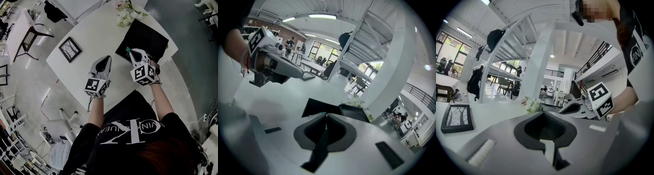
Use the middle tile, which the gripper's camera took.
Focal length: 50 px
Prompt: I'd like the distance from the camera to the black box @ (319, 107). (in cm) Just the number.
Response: 17.9

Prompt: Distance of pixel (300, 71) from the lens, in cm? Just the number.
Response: 11.6

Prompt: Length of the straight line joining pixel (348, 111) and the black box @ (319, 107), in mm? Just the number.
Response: 116

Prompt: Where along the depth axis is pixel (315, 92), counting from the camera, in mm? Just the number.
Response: 302

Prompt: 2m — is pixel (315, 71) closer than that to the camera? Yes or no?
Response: Yes

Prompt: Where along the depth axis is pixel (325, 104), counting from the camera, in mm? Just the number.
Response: 177

